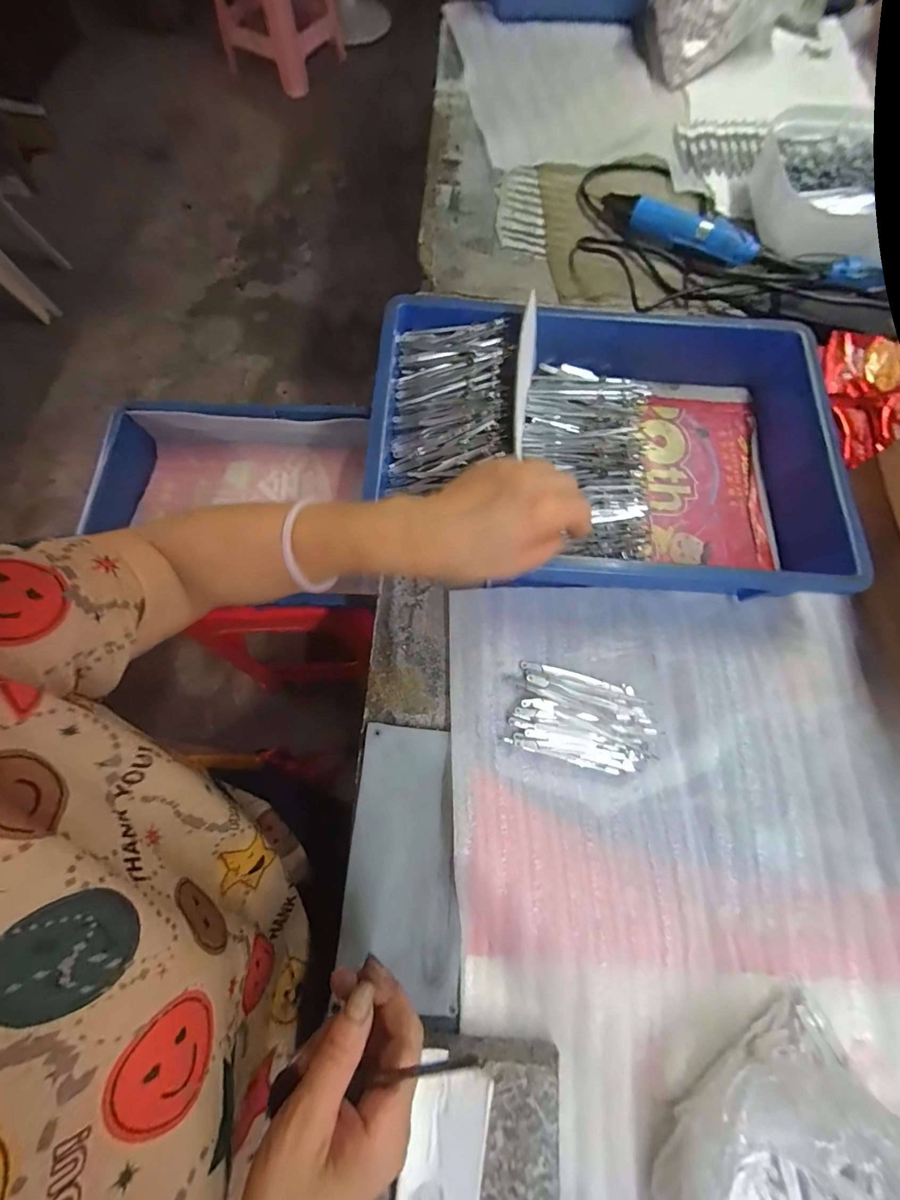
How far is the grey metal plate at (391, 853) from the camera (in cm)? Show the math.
Opposite edges: (433, 729), (420, 1016)
True span ≈ 22.8 cm
Apparent span = √((433 - 420)² + (1016 - 729)²) = 287 px
Focal length ≈ 420 px
Distance from the camera = focal length · true span / apparent span = 420 · 22.8 / 287 = 33.4 cm
